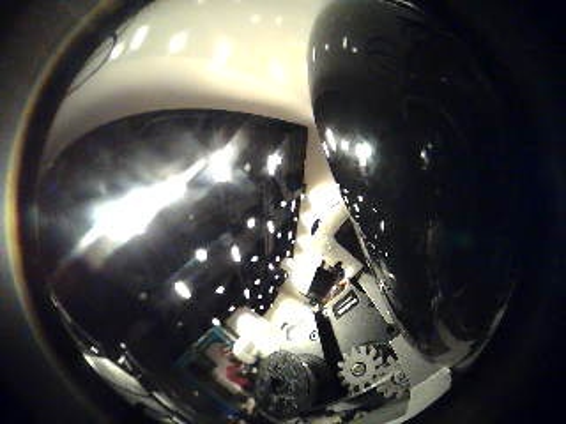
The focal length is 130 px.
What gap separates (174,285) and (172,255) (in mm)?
908

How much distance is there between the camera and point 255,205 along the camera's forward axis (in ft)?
14.12

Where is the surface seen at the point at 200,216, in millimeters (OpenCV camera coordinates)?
(-1953, 183, 2955)

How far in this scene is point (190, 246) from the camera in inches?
113.10

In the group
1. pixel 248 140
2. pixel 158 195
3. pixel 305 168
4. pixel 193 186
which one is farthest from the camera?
pixel 305 168

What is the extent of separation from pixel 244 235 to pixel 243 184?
1.69 metres

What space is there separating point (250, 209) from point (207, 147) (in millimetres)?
2184

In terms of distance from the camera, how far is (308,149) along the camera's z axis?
213.01 inches

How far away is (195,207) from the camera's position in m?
2.80

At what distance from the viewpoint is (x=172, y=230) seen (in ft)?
8.03

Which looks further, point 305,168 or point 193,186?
point 305,168

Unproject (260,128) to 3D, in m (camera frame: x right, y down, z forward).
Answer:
(-0.602, -2.383, 3.561)

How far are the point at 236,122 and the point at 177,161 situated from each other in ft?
5.66

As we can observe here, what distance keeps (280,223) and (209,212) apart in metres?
3.05

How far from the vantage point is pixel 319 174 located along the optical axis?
207.03 inches

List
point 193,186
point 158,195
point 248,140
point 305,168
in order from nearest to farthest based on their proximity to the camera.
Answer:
1. point 158,195
2. point 193,186
3. point 248,140
4. point 305,168

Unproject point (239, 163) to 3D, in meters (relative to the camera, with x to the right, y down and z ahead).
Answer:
(-1.119, -1.224, 3.414)

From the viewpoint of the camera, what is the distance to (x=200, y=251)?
3.12 metres

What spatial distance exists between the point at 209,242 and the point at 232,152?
8.101 ft

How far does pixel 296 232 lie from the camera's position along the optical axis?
21.571ft

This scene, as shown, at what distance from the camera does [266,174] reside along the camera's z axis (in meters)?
4.26
